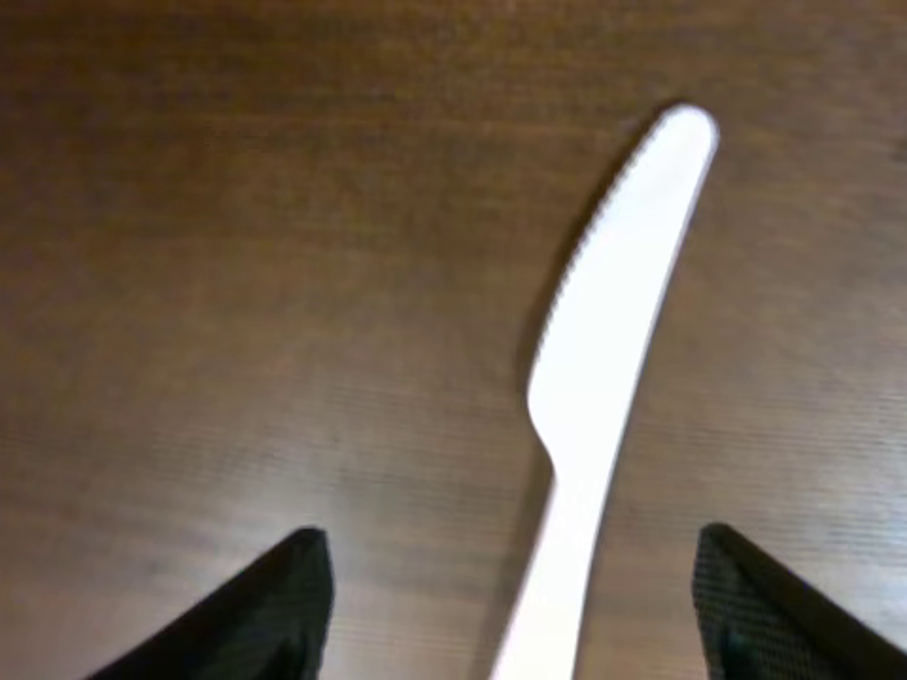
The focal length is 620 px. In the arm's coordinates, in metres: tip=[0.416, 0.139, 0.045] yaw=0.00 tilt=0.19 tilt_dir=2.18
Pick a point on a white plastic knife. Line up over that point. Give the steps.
White plastic knife: at (618, 272)
Where the gripper would land: (536, 427)
Error right in the image ~ 0.016 m
Error up in the image ~ 0.036 m
Image right, in the arm's axes = (cos(yaw), sin(yaw)) = (cos(0.00), sin(0.00)) = (1.000, 0.000)
Image up, in the arm's axes = (-sin(yaw), cos(yaw)) = (0.000, 1.000)
Move = error right * image right + error up * image up = 0.016 * (1.000, 0.000) + 0.036 * (0.000, 1.000) = (0.016, 0.036) m
Goal = tip + move = (0.416, 0.139) + (0.016, 0.036) = (0.432, 0.175) m
Length of the move = sqrt(0.016**2 + 0.036**2) = 0.039 m
Lined up before moving (within 0.02 m)? 0.039 >= 0.02, so no
